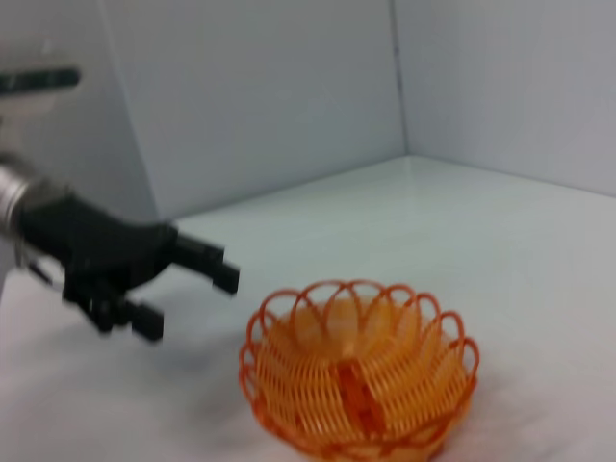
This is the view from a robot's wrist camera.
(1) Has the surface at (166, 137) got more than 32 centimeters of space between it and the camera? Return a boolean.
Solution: true
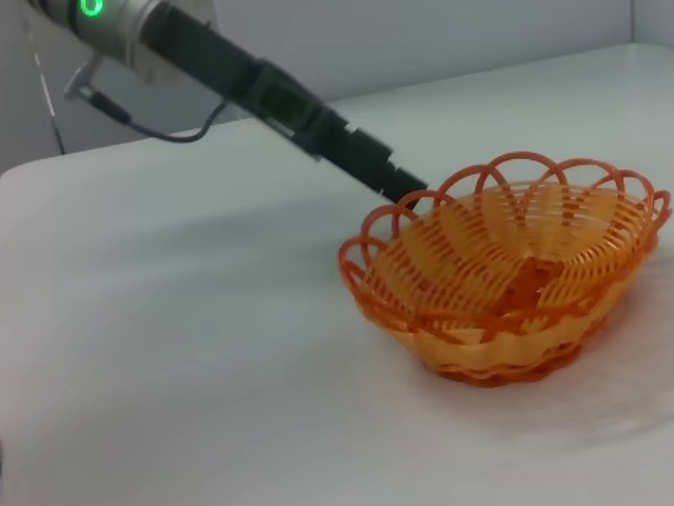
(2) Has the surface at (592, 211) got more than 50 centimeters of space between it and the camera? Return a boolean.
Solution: false
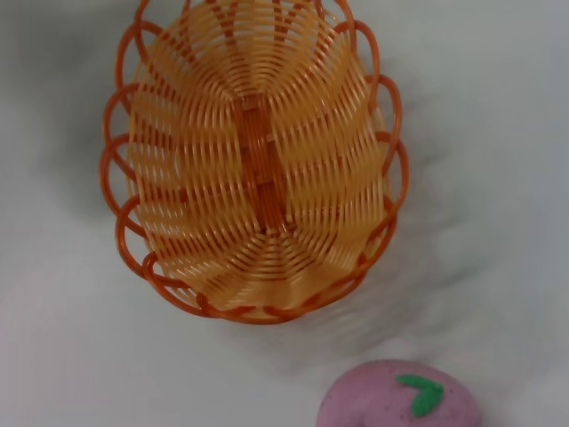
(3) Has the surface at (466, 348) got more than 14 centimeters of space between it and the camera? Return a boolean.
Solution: true
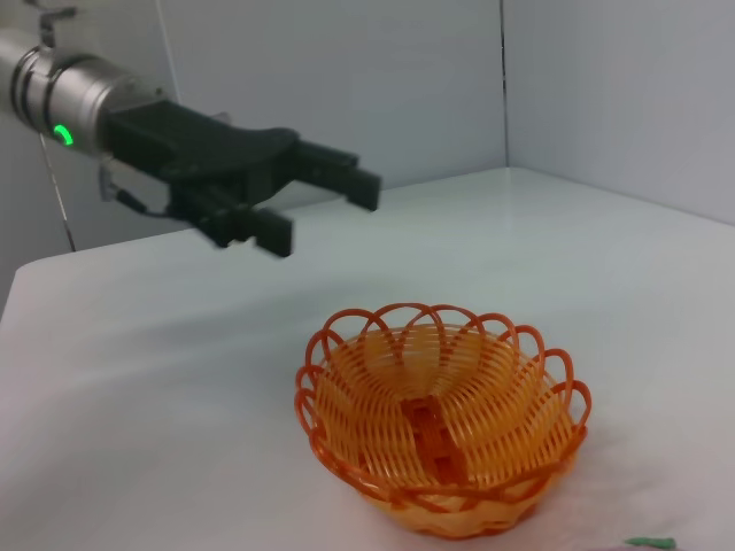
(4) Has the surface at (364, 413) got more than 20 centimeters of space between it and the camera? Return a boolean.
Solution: true
